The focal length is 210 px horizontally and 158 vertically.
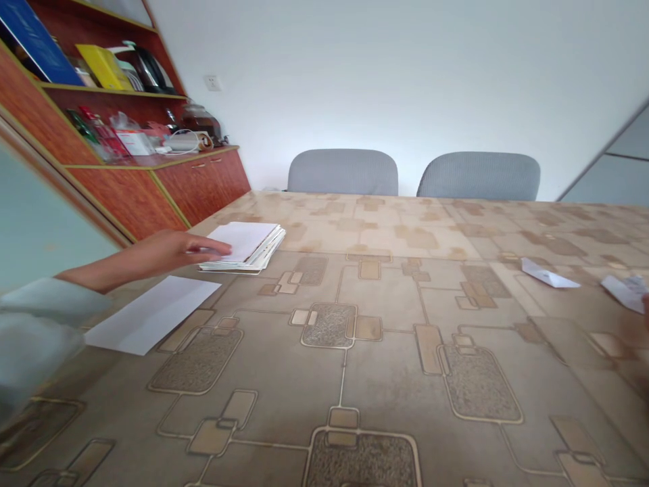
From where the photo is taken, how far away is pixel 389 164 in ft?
2.410

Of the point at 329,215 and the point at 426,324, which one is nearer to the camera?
the point at 426,324

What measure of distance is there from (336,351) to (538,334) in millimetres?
263

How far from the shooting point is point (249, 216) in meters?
0.600

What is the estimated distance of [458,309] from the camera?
11.40 inches

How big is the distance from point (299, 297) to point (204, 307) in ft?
0.432

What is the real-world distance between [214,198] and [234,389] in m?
1.480

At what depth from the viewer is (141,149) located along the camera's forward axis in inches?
49.28

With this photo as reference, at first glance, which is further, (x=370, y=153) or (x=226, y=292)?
(x=370, y=153)

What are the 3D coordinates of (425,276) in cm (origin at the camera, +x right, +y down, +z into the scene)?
(17.6, 7.6, 35.4)

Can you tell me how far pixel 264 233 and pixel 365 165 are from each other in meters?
0.526

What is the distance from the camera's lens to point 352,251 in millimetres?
432

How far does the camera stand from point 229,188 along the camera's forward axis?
161.6cm

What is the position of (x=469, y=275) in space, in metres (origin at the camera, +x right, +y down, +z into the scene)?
(0.257, 0.077, 0.349)

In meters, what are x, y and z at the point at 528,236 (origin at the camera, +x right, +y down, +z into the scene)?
(0.480, -0.022, 0.444)

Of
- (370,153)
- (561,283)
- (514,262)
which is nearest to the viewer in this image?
(561,283)

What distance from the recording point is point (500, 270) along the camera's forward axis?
13.92 inches

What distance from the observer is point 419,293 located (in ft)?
1.056

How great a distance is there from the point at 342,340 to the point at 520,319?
0.818 feet

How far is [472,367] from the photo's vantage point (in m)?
0.223

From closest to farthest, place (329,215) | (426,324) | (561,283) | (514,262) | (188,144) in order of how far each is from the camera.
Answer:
(426,324) < (561,283) < (514,262) < (329,215) < (188,144)

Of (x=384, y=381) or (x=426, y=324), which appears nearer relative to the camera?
(x=384, y=381)

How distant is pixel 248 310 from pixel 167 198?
46.20 inches
